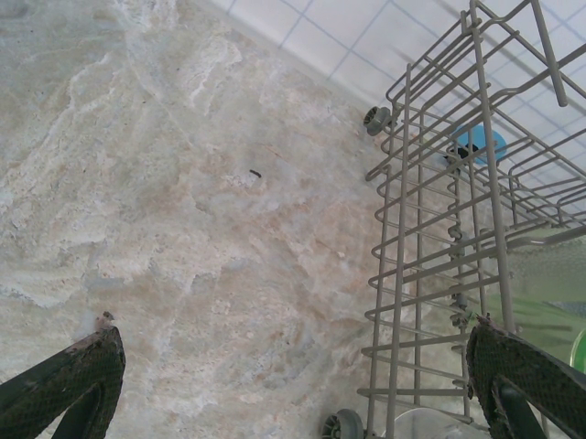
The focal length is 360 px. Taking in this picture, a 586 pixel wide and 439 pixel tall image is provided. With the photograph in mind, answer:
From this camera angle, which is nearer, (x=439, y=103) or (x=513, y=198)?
(x=439, y=103)

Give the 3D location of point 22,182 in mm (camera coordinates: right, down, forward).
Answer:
(-185, -27, 243)

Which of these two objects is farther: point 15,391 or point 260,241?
point 260,241

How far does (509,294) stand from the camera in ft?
0.60

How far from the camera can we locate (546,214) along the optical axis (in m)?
0.55

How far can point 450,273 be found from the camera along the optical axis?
1.361 feet

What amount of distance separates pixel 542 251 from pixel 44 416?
0.41 meters

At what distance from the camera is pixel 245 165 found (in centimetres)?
33.8

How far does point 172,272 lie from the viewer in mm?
268

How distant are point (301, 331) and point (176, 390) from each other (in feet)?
0.35

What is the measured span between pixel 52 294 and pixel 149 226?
7.7 cm

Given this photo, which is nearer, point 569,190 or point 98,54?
point 98,54

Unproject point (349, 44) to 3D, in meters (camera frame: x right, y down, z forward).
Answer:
(0.070, -0.217, 0.437)

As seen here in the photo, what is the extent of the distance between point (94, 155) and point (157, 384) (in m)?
0.17

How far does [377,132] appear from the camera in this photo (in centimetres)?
42.5

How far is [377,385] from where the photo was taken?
31.2cm

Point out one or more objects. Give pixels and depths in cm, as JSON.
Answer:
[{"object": "rack wheel", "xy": [341, 425], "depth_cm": 25.2}]

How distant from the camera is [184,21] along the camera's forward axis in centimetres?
37.4
